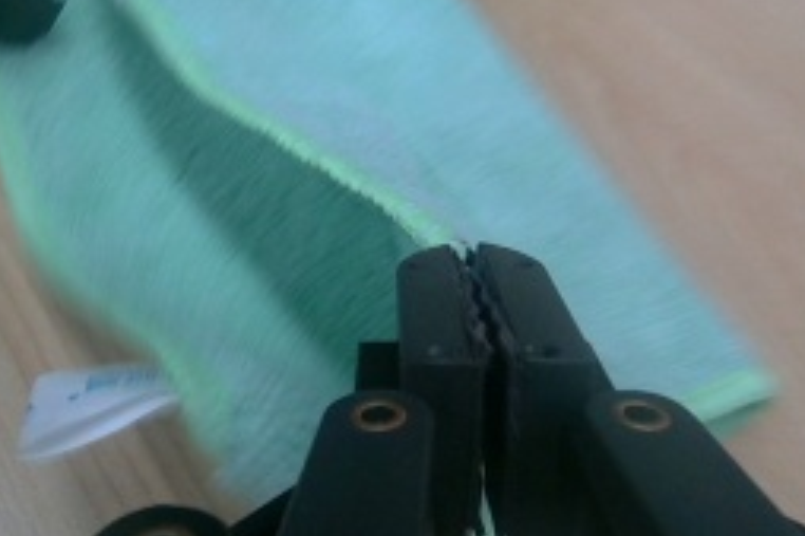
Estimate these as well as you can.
**Question:** Pulling the small white tag at [90, 401] toward the side edge of the photo it's farthest from: left or right?
**Answer:** right

**Question:** After a vertical flip of this frame, where would the small white tag at [90, 401] appear: left or right?
**Answer:** left

